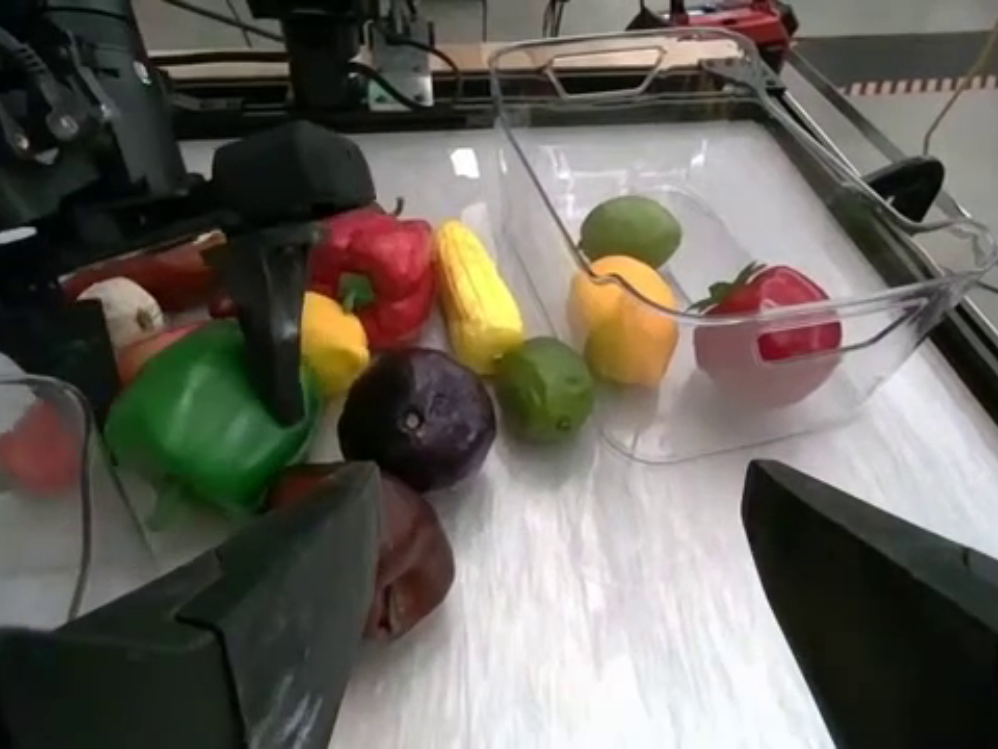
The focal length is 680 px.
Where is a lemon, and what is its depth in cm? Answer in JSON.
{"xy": [628, 333], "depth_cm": 33.5}
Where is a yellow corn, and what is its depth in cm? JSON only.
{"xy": [485, 329], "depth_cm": 34.8}
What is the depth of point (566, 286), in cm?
38.3
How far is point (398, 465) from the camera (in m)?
0.286
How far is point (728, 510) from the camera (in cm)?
31.6
